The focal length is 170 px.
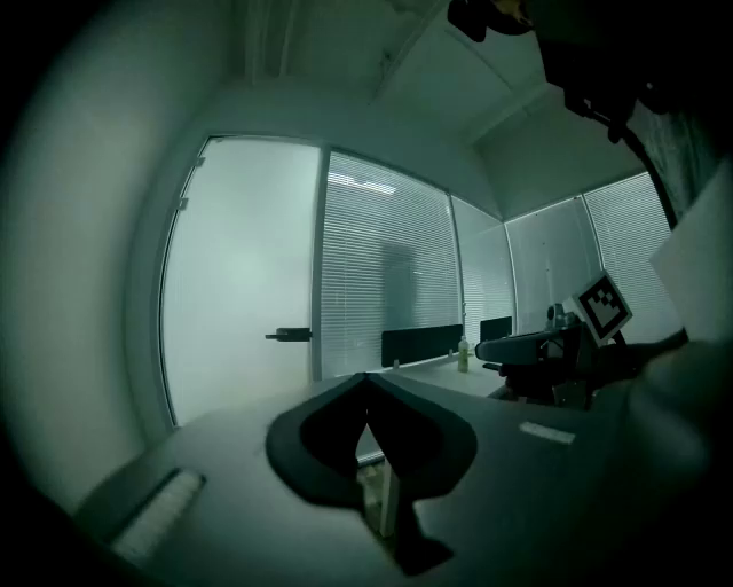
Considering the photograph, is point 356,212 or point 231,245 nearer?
point 231,245

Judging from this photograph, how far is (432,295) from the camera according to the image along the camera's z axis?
1.295 metres

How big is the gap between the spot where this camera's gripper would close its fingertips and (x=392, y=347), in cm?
100.5

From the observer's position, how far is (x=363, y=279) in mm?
1086

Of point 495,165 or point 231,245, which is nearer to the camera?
point 231,245

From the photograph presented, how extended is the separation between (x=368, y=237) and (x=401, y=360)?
33.17 inches

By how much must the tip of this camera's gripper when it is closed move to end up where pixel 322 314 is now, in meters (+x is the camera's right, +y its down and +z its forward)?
(-0.266, 0.097, 0.849)

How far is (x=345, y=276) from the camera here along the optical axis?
1.041m

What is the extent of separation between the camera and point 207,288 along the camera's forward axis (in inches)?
28.31

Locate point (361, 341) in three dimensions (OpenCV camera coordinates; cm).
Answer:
(-3.8, 32.5, 103.4)

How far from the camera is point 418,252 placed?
1287 millimetres

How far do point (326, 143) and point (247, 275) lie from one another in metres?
1.110

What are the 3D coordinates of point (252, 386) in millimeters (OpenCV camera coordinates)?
(-618, 531, 753)

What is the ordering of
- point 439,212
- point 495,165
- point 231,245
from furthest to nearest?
point 495,165
point 439,212
point 231,245

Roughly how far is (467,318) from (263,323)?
1.560m

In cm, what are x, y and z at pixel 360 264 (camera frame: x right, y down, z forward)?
(-4.7, -15.4, 108.8)

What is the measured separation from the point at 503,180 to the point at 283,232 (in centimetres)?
282.5

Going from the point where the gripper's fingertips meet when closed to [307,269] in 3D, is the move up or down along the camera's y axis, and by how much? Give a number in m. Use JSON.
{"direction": "up", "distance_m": 0.158}

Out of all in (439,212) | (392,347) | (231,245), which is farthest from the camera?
(439,212)

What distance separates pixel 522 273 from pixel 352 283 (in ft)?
7.271

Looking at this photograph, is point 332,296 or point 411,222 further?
point 411,222

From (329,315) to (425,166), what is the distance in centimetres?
161.8

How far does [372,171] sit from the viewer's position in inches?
47.84

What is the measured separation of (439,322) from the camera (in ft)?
4.241

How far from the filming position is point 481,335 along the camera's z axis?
142.5 centimetres

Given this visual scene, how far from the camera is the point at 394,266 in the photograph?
1.189 meters

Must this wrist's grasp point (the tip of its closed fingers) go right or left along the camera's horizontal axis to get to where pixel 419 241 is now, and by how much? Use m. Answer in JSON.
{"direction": "right", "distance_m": 0.404}
